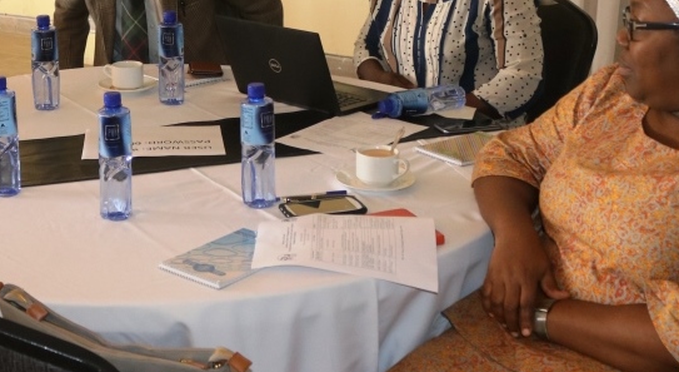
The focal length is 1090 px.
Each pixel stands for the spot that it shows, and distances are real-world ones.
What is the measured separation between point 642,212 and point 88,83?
1.68m

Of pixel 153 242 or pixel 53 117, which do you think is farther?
pixel 53 117

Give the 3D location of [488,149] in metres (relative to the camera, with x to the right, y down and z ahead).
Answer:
(0.28, -0.07, 2.13)

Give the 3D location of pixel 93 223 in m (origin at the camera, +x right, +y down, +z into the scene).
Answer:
(-0.43, 0.07, 1.89)

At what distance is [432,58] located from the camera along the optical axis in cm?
309

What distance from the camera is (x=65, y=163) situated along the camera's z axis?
2213 mm

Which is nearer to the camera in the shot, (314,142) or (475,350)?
(475,350)

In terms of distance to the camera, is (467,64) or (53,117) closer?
(53,117)

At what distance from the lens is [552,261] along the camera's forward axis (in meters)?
1.94

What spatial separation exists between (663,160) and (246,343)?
72cm

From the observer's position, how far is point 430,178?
2.17m

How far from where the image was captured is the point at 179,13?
344 cm

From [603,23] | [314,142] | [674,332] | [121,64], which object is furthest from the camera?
[603,23]

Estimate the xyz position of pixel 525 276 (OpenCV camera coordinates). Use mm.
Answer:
(299, 144, 1817)

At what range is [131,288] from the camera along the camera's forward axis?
163 cm

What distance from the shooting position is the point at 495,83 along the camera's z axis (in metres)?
2.89

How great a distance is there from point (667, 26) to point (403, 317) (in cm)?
61

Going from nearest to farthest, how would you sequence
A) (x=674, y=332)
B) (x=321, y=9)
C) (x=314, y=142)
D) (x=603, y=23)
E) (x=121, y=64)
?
1. (x=674, y=332)
2. (x=314, y=142)
3. (x=121, y=64)
4. (x=603, y=23)
5. (x=321, y=9)

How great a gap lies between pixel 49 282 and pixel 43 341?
54 cm

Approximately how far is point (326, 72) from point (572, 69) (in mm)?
851

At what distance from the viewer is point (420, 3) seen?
311cm

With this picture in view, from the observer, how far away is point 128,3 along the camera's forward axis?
3421 mm

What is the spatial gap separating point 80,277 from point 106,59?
6.29 feet
